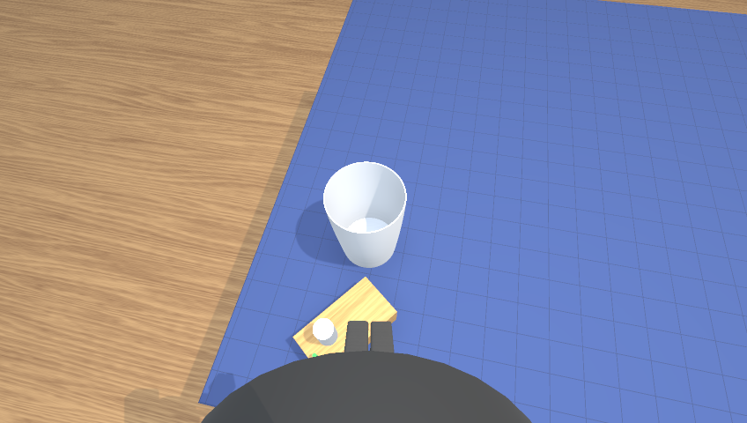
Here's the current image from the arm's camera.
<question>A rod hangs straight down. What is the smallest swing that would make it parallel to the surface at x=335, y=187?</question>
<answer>2 degrees.</answer>
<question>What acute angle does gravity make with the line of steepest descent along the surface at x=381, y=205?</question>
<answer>5 degrees.</answer>
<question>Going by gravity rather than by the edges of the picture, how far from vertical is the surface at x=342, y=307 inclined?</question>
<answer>90 degrees.</answer>
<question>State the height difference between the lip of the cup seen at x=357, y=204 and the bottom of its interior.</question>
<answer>13.0 cm.</answer>
